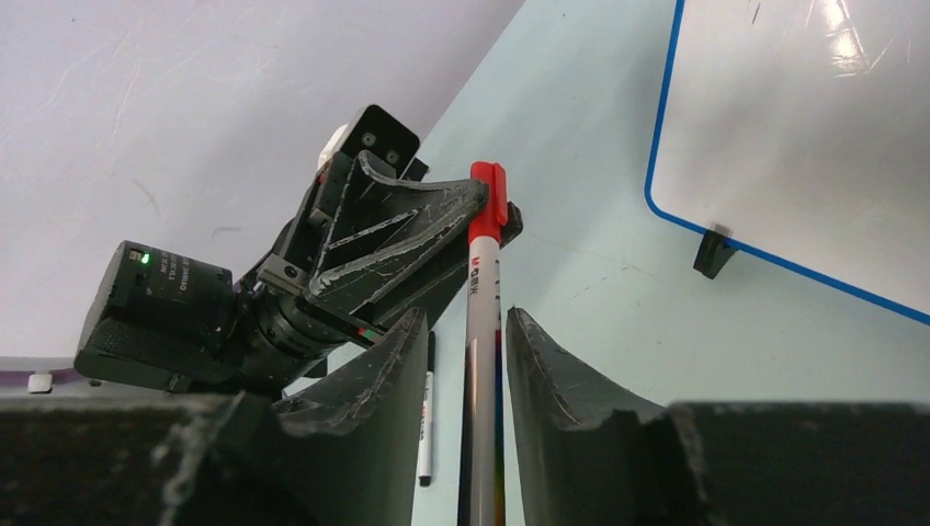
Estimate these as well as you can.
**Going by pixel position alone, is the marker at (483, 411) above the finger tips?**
No.

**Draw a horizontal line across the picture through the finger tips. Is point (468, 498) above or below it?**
Below.

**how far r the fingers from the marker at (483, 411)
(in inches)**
1.6 inches.

